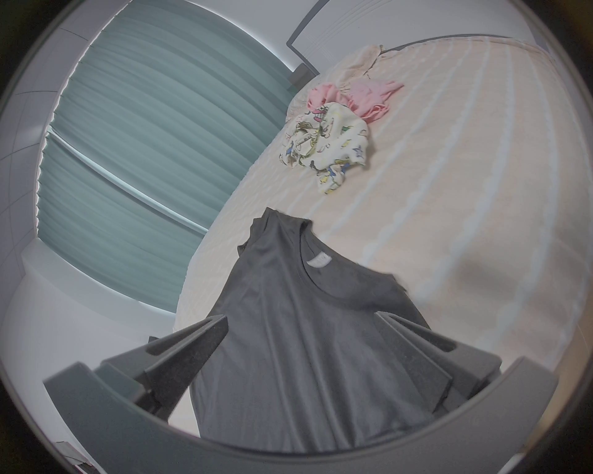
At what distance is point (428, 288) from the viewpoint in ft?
0.395

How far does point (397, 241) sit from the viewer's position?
0.164m

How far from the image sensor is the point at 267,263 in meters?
0.317

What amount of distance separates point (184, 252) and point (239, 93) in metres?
1.744

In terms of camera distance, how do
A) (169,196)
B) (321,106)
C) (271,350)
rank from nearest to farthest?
(271,350), (321,106), (169,196)

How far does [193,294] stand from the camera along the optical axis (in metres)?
0.739

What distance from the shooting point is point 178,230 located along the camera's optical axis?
4.849 ft

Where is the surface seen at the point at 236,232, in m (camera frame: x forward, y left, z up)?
(0.602, 0.235, 0.018)

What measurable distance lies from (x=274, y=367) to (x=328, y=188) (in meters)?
0.305

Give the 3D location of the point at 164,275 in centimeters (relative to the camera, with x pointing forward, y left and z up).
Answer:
(166.4, 168.5, -48.2)

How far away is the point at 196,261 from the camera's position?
1074mm

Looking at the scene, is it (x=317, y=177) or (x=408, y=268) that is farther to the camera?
(x=317, y=177)

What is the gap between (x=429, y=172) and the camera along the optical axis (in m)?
0.162

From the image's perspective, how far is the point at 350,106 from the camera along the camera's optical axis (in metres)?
0.304

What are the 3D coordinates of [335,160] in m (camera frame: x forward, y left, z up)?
(0.258, -0.068, 0.134)

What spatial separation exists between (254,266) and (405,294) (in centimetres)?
29.4

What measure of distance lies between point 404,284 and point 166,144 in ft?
5.831

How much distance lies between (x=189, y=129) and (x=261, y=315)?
5.263 ft

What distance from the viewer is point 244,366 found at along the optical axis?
0.767 ft

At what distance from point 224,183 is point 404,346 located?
1673 millimetres

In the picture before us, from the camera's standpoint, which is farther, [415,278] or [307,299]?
[307,299]

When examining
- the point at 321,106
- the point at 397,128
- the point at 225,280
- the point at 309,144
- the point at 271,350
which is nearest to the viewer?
the point at 271,350
